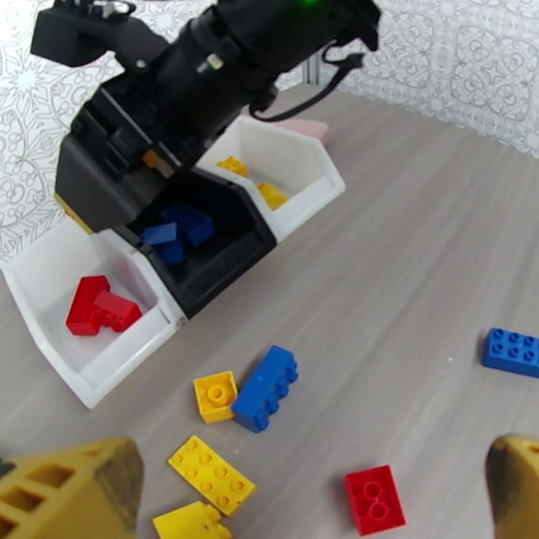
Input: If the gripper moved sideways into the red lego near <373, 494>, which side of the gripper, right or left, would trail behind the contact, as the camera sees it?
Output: Left
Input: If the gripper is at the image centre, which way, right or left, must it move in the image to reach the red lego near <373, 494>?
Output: Right
